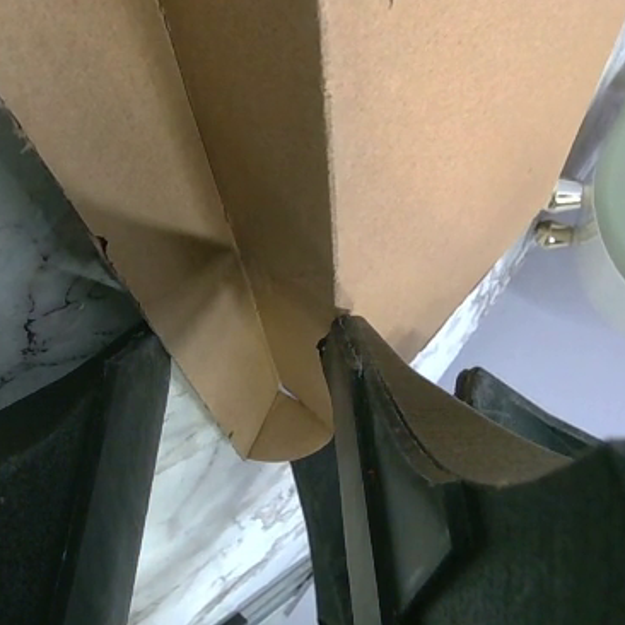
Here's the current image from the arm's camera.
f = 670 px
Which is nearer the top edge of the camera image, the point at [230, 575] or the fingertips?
the fingertips
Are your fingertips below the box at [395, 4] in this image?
yes
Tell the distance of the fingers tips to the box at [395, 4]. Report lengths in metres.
0.084 metres
